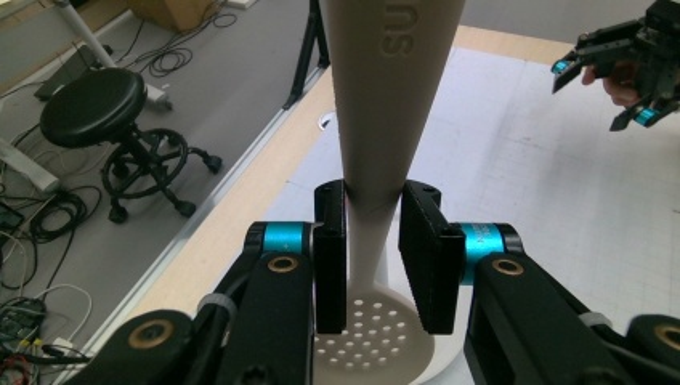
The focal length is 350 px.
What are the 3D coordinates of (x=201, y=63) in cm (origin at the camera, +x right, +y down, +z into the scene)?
(-72.9, -67.8, 181.9)

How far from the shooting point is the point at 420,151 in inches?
20.68

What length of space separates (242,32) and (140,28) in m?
0.693

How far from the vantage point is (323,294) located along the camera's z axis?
81mm

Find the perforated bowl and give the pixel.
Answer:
[369, 337]

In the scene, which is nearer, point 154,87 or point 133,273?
point 133,273

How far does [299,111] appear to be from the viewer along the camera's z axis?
2.054 ft

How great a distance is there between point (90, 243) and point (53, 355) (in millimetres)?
390

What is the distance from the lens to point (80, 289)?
1194 millimetres

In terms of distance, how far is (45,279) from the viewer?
48.41 inches

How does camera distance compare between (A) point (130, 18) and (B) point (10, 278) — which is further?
(A) point (130, 18)

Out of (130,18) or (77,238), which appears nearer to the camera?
(77,238)

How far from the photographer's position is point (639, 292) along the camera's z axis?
38.2 centimetres

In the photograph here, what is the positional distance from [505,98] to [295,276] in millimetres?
600

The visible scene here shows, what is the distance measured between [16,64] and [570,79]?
1922 mm

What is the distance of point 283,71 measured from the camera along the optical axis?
1.704 meters

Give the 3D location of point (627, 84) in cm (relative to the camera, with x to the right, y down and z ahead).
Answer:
(34.3, -12.9, 41.2)

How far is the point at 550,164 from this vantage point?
1.601 ft
